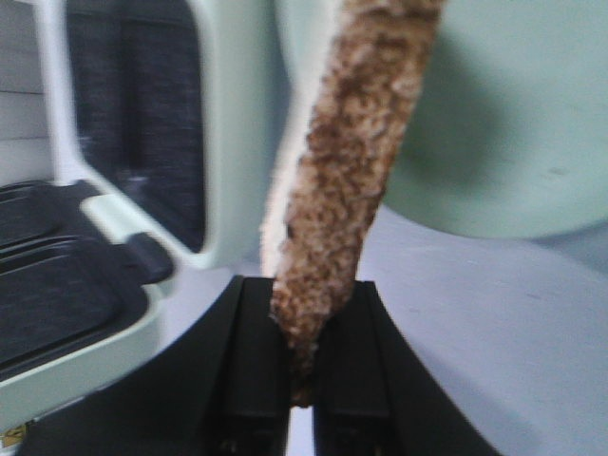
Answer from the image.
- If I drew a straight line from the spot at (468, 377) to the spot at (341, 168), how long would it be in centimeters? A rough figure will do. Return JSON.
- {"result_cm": 16}
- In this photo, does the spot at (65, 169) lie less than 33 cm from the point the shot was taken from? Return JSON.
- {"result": false}
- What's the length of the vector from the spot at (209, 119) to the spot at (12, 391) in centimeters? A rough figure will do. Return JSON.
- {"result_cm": 15}
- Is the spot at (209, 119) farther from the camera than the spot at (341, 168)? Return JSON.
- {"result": true}
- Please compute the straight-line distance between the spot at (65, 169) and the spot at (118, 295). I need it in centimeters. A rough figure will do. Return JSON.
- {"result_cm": 54}
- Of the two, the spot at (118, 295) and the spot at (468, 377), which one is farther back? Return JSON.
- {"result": "spot at (118, 295)"}
